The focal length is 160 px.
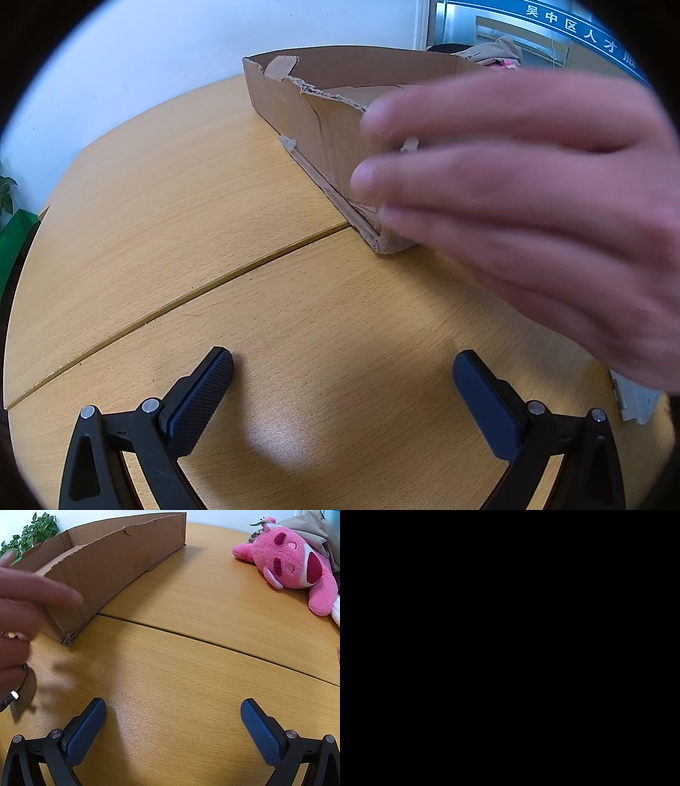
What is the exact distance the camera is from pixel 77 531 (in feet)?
1.172

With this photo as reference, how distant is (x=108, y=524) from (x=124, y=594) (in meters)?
0.305

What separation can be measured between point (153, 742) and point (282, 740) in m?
0.081

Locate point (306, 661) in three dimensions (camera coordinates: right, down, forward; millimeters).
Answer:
(150, 14, 129)

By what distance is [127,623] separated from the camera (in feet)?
0.546

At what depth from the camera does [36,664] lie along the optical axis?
0.445ft

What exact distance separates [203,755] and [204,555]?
1.127ft

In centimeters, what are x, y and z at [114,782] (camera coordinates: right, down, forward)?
(-3.9, 9.2, 7.6)

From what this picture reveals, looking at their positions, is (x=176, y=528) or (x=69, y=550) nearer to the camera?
(x=176, y=528)

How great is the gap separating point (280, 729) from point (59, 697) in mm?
167

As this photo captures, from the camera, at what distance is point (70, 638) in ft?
0.485

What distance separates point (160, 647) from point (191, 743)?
86 mm

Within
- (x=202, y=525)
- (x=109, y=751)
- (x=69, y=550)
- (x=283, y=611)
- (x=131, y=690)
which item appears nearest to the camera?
(x=109, y=751)

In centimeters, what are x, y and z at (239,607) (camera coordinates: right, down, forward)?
(8.5, -5.1, 18.2)

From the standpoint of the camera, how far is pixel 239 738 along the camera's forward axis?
0.308 feet

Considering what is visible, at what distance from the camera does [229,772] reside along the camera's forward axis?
79 millimetres

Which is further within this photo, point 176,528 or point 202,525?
point 202,525

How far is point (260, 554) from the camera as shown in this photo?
20.6 centimetres

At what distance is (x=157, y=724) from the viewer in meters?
0.104

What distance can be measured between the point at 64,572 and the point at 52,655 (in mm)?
91

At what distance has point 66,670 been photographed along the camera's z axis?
13.2cm

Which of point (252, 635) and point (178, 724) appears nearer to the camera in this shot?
point (178, 724)

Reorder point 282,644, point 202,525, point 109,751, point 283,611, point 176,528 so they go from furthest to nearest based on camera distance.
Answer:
point 202,525 → point 176,528 → point 283,611 → point 282,644 → point 109,751
